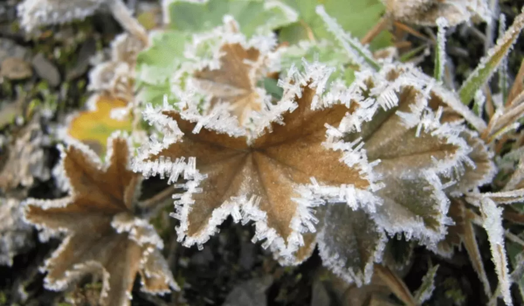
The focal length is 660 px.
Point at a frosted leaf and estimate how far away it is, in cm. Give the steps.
Position in the image: (263, 166)
Opposite edges: (137, 168), (361, 154)
Apparent size = sqrt((361 - 137)^2 + (168 - 154)^2) = 224 px
Real size ≈ 4.3 cm
Distance from the camera = focal length * real size / apparent size = 660 * 4.3 / 224 = 12.7 cm
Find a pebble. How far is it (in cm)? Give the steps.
Position in the image: (46, 70)
Opposite edges: (34, 56), (58, 84)
Apparent size = sqrt((58 - 34)^2 + (84 - 56)^2) = 37 px
Real size ≈ 1.1 cm
Distance from the camera = focal length * real size / apparent size = 660 * 1.1 / 37 = 19.6 cm
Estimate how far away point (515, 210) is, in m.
0.144
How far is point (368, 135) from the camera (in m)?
0.139
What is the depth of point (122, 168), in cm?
15.2
